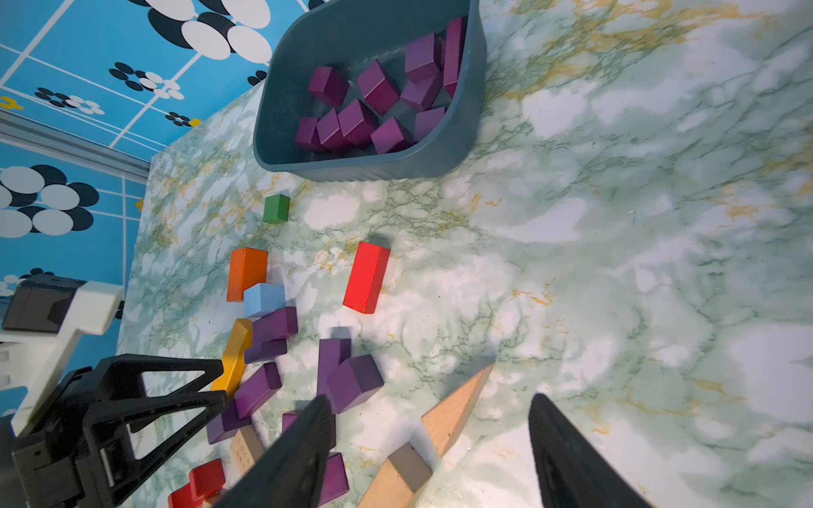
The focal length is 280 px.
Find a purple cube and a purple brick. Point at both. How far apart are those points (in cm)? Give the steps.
Purple cube: pixel (379, 92), depth ~ 28.6 cm
Purple brick: pixel (264, 383), depth ~ 30.2 cm
Offset in the image plane ~ 30.8 cm
Depth offset = 30.2 - 28.6 = 1.6 cm
Total distance = sqrt(offset in the image plane**2 + depth offset**2) = sqrt(30.8**2 + 1.6**2) = 30.8 cm
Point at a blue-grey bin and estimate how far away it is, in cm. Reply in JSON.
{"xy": [348, 32], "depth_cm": 30.3}
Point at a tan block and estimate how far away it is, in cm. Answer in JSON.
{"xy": [405, 473], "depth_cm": 20.3}
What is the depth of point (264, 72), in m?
0.450
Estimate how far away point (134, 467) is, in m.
0.206
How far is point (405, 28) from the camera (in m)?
0.283
